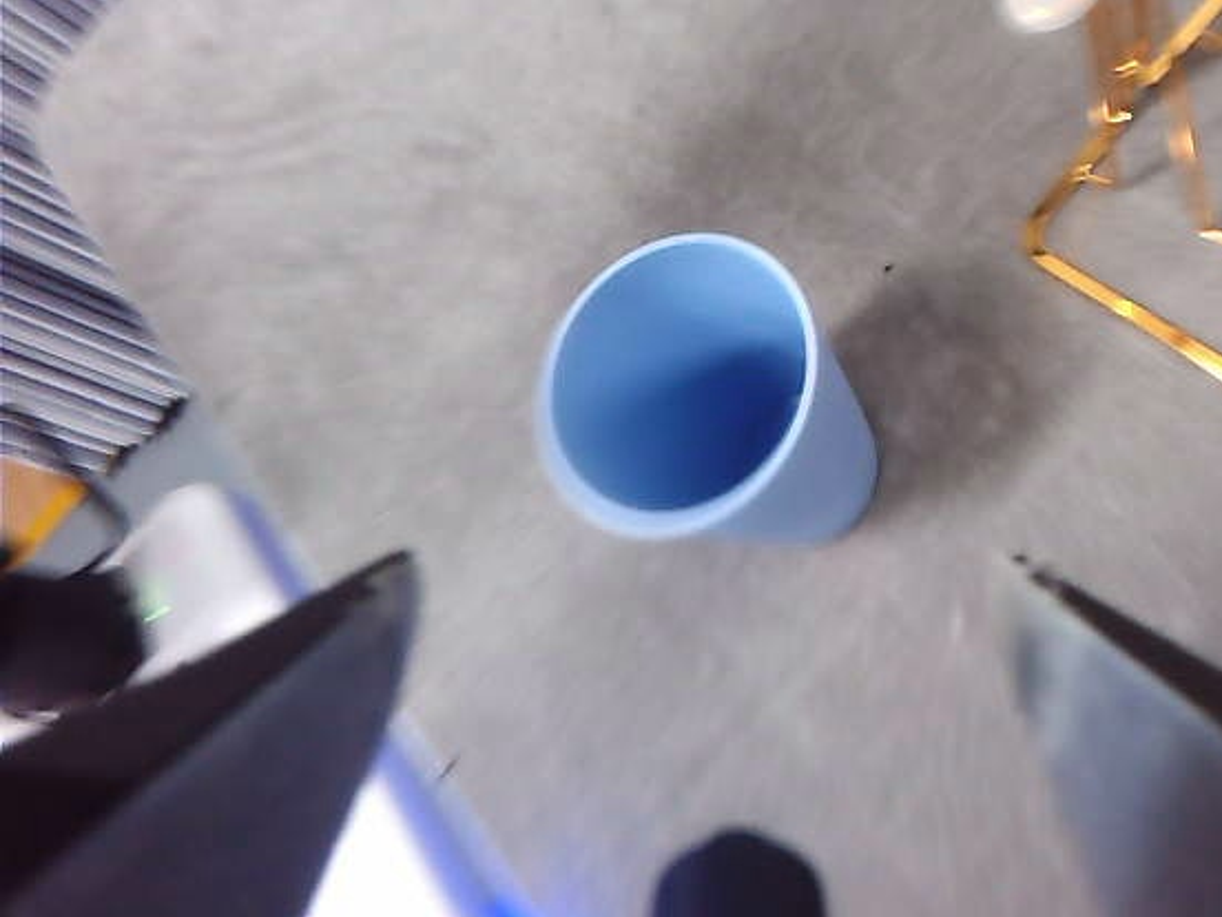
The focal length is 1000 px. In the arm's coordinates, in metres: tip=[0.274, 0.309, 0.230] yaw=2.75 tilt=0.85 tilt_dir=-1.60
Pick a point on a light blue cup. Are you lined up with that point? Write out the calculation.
Light blue cup: at (696, 410)
Where the gripper would land, going straight down: (987, 743)
Offset right in the picture ≈ -0.083 m
Offset up in the picture ≈ 0.107 m
Picture right, in the arm's axes = (cos(yaw), sin(yaw)) = (cos(2.75), sin(2.75)) = (-0.924, 0.382)
Picture up, in the arm's axes = (-sin(yaw), cos(yaw)) = (-0.382, -0.924)
Move = offset right × picture right + offset up × picture up = -0.083 × (-0.924, 0.382) + 0.107 × (-0.382, -0.924) = (0.036, -0.131) m
Goal = tip + move = (0.274, 0.309) + (0.036, -0.131) = (0.310, 0.178) m
Distance to move = √(0.036² + (-0.131)²) = 0.136 m
Lined up (within 0.02 m)? 0.136 ≥ 0.02, so no
